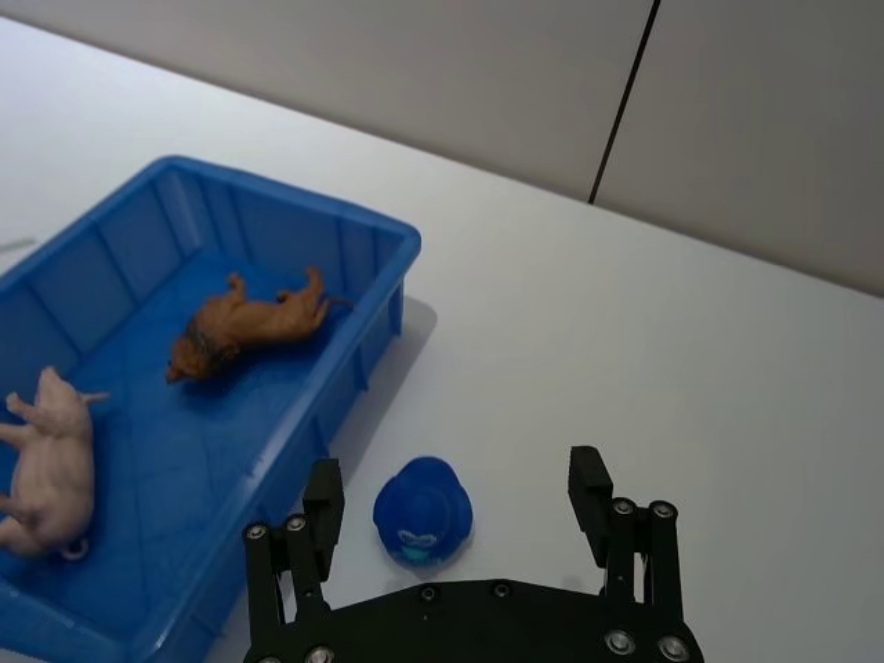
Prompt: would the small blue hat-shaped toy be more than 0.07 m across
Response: no

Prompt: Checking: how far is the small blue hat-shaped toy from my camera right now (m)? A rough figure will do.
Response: 0.24 m, roughly.

